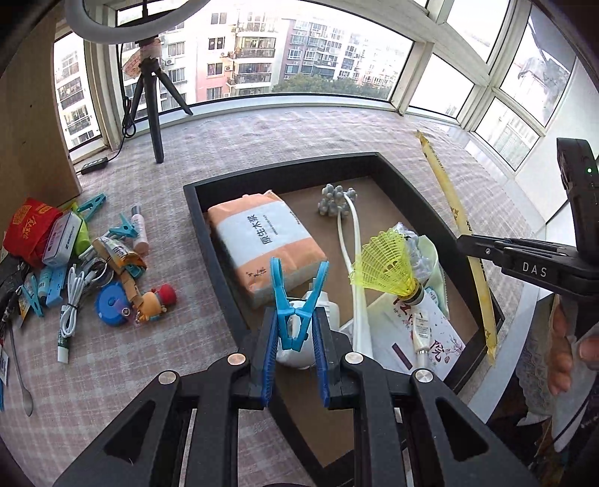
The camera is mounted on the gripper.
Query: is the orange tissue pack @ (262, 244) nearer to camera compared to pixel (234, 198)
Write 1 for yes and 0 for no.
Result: 1
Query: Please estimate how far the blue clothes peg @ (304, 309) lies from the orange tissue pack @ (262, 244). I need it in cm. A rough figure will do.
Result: 11 cm
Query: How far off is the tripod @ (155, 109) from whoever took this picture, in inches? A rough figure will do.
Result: 11 in
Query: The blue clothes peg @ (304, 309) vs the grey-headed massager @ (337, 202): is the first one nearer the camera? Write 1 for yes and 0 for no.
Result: 1
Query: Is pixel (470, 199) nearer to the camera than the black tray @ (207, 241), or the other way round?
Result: the black tray @ (207, 241)
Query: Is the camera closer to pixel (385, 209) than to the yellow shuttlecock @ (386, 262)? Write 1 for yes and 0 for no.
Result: 0
